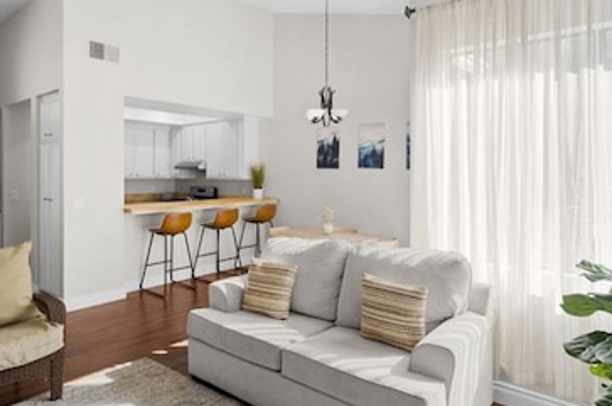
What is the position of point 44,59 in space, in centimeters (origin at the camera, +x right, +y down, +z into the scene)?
(-287, -158, 475)

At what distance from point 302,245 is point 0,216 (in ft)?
16.4

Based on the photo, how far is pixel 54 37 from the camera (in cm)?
454

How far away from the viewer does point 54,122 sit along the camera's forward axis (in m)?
4.85

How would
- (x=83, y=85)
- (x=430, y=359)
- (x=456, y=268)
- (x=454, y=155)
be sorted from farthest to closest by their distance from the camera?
(x=83, y=85) → (x=454, y=155) → (x=456, y=268) → (x=430, y=359)

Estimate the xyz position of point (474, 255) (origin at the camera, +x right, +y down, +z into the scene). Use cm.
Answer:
(121, 36, 329)

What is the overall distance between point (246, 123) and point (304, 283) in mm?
4002

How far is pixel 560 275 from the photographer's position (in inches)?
114

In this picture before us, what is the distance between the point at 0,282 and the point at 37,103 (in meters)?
2.96

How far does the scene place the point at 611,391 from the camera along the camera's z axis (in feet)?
5.92

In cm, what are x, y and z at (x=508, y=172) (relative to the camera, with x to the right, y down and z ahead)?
(139, -22, 309)

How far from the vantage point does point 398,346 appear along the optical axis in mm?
2652

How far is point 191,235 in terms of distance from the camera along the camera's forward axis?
6.14 m

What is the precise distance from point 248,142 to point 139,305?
117 inches

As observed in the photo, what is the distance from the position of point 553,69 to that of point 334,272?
198 cm

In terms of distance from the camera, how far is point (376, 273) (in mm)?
2988

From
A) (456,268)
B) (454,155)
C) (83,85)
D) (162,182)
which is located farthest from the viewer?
(162,182)

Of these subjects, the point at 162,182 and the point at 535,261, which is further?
the point at 162,182

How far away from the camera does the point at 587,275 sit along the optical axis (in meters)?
1.86

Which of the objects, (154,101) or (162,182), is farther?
(162,182)

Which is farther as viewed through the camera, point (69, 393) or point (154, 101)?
point (154, 101)

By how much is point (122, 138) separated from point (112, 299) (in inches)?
70.4

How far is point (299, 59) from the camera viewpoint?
266 inches
